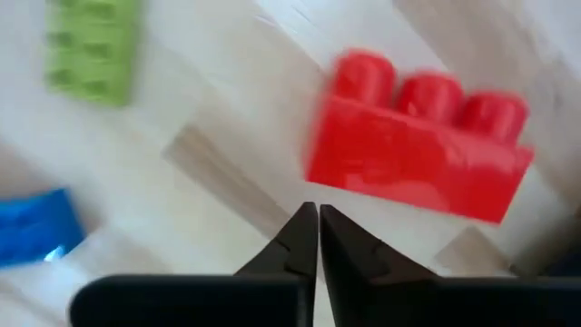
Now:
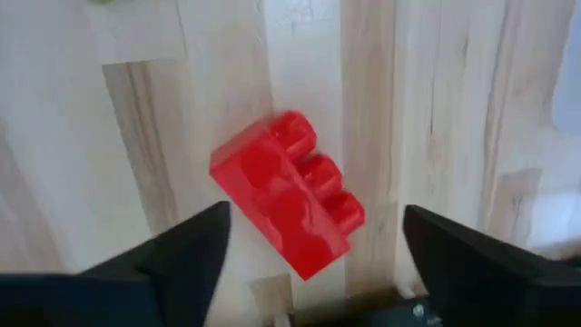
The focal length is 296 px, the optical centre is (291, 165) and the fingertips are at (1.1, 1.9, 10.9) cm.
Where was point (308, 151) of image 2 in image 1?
[390, 82]
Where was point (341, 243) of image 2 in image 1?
[515, 154]
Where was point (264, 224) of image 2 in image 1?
[405, 194]
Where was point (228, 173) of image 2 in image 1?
[323, 166]
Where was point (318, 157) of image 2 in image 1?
[408, 82]
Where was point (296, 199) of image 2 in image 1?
[421, 140]
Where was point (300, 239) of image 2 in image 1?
[461, 181]
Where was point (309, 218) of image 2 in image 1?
[452, 150]
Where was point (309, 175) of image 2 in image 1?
[411, 107]
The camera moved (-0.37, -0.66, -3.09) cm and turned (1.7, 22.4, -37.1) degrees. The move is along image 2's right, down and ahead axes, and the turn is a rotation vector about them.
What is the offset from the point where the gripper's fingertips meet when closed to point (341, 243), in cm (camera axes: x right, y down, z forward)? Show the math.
In image 1: (515, 154)
Lens distortion: small
With the camera's turn undone = (515, 154) rotated by (-1.7, -22.4, 37.1) degrees = (343, 246)
Parallax in y = 246 − 243 = 3 px, too small to triangulate
Estimated depth ≈ 17.5 cm
Right of the camera = (x − centre x) × depth / focal length = (341 − 291) × 17.5 / 296 = 3.0 cm
Down from the camera = (y − centre y) × depth / focal length = (243 − 165) × 17.5 / 296 = 4.6 cm
Offset = (right, down, depth) − fingertips = (3.0, 4.6, 17.5) − (1.1, 1.9, 10.9) = (1.9, 2.7, 6.6) cm
Between the fingers? no
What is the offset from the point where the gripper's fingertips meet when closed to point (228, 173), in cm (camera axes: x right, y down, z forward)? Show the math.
In image 1: (323, 166)
Lens distortion: small
With the camera's turn undone = (323, 166) rotated by (-1.7, -22.4, 37.1) degrees = (203, 157)
Parallax in x = 203 − 228 = -25 px
Pixels from centre = 203 − 291 = -88 px
Depth = (focal length × move right − pixels from centre × move ahead) / parallax = (296 × (-0.37) − (-88) × (-3.09)) / (-25) = (-109.52 − 271.92) / (-25) = -381.44 / (-25) = 15.3 cm
Right of the camera = (x − centre x) × depth / focal length = (228 − 291) × 15.3 / 296 = -3.3 cm
Down from the camera = (y − centre y) × depth / focal length = (173 − 165) × 15.3 / 296 = 0.4 cm
Offset = (right, down, depth) − fingertips = (-3.3, 0.4, 15.3) − (1.1, 1.9, 10.9) = (-4.4, -1.5, 4.4) cm
Between the fingers? no
